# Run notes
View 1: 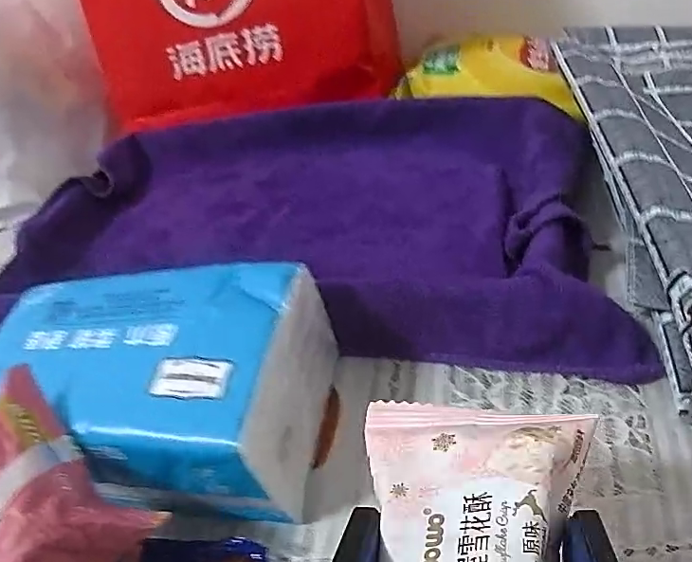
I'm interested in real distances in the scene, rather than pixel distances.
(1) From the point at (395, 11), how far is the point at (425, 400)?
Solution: ~14.8 in
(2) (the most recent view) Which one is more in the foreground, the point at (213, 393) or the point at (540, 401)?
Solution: The point at (213, 393)
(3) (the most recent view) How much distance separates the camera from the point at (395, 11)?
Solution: ~18.6 in
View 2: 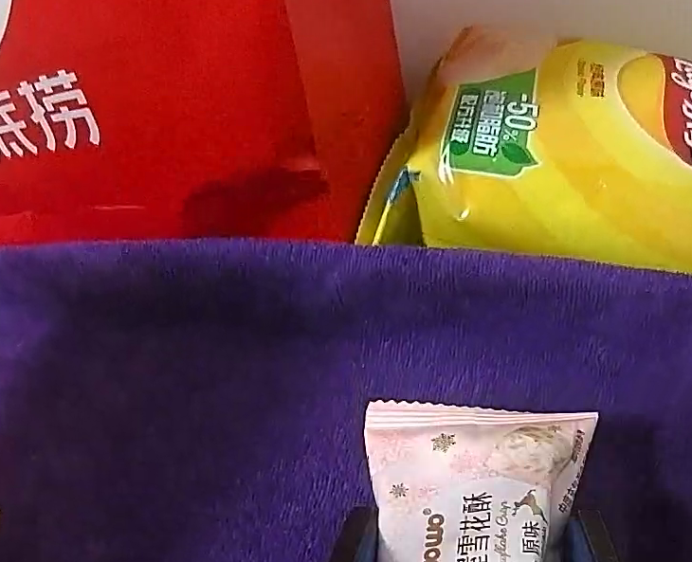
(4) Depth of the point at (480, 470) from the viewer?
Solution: ~4.2 in
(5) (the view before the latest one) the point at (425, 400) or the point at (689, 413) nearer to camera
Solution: The point at (689, 413)
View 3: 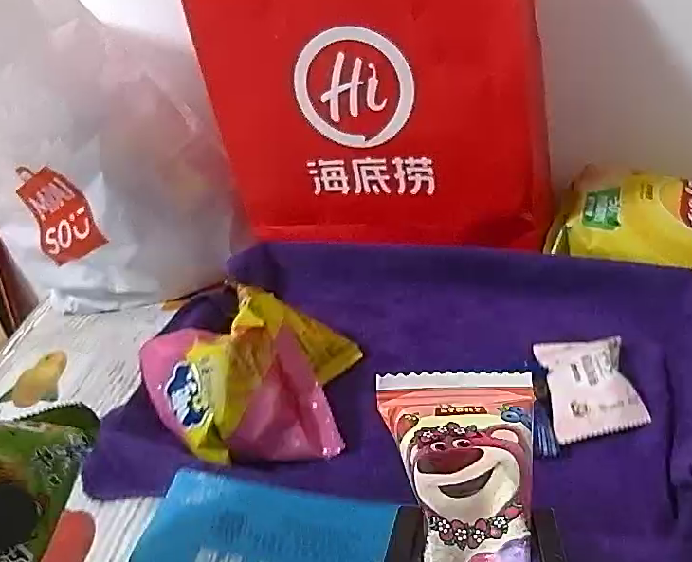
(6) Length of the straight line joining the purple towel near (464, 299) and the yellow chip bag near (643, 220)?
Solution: ~5.4 in
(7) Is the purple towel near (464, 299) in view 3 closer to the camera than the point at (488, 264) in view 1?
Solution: No
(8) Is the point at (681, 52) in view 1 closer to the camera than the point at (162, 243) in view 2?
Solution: No
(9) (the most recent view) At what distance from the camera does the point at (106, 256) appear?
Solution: ~18.4 in
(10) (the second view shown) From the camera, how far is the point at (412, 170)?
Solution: ~6.8 in
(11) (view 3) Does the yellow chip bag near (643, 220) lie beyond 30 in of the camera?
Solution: No
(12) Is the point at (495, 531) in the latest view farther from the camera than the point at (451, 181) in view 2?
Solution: No
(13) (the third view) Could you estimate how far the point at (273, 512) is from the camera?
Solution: ~8.7 in
